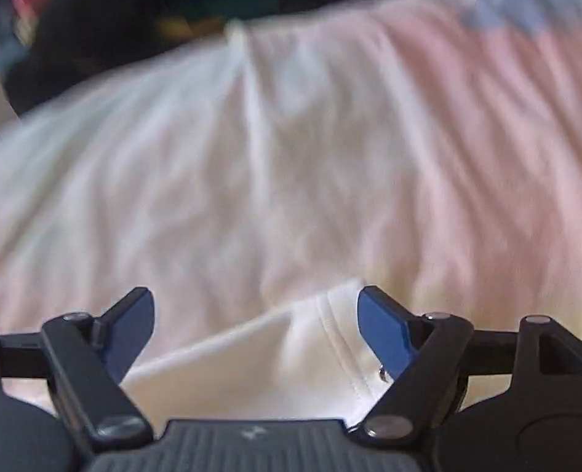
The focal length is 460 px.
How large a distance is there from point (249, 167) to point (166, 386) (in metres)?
0.147

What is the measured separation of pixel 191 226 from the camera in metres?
0.264

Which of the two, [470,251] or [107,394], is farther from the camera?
[470,251]

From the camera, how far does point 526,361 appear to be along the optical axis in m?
0.074

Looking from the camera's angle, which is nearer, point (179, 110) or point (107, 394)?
point (107, 394)

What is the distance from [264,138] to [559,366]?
246mm

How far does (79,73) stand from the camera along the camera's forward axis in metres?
0.745

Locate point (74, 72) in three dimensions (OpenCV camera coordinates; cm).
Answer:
(-40.1, -29.8, 74.3)

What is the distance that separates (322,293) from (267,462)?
7.13 inches

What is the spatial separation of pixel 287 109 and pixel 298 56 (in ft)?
0.213

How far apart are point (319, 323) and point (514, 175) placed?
149 mm

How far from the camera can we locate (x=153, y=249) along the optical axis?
258mm

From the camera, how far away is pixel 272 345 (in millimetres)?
213

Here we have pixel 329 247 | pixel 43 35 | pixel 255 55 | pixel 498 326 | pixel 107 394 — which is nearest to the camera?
pixel 107 394

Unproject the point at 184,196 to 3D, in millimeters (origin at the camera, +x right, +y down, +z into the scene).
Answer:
(-66, -24, 277)

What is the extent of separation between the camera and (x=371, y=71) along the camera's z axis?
322 mm

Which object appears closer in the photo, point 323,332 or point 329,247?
point 323,332

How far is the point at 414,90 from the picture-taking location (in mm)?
305

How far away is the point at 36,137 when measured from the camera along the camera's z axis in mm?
336

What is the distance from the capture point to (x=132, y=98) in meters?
0.347

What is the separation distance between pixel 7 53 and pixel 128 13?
18.45 inches

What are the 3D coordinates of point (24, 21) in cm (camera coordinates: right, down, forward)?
(-63.2, -49.9, 86.5)

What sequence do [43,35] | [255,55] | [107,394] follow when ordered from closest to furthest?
1. [107,394]
2. [255,55]
3. [43,35]
